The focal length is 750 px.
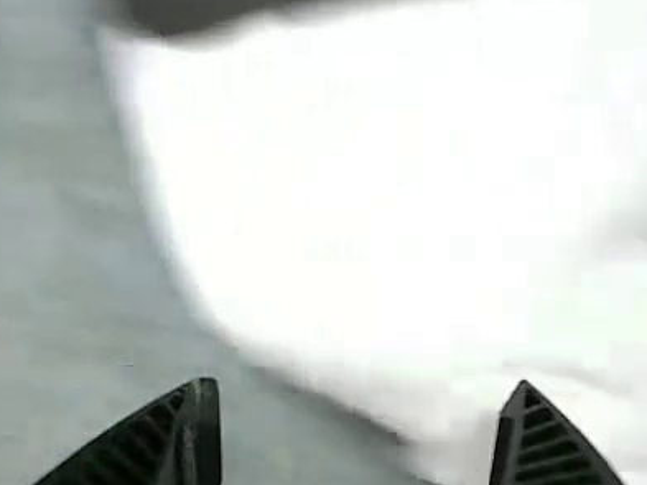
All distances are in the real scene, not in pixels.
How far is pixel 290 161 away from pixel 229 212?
0.054 feet

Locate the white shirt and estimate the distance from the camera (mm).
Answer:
[479, 189], 161 mm

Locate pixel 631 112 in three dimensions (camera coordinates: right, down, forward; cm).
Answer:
(6.2, -2.6, 16.2)

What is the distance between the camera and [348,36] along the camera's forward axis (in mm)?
152

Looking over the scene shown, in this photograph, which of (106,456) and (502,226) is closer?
(106,456)

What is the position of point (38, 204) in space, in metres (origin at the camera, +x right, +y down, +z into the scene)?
(-0.059, -0.008, 0.152)

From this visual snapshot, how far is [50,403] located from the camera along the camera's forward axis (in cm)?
16.0

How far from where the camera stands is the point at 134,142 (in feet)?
0.496

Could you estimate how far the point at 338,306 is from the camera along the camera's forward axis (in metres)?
0.163

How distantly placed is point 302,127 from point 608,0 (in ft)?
0.212

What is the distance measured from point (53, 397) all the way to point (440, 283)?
0.089 metres

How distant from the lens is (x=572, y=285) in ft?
0.549

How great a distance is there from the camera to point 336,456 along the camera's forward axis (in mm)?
170

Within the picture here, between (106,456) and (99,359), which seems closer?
(106,456)

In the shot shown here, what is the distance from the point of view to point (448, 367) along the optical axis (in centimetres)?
16.9

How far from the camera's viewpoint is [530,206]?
0.536 feet

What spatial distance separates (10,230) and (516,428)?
0.106 metres
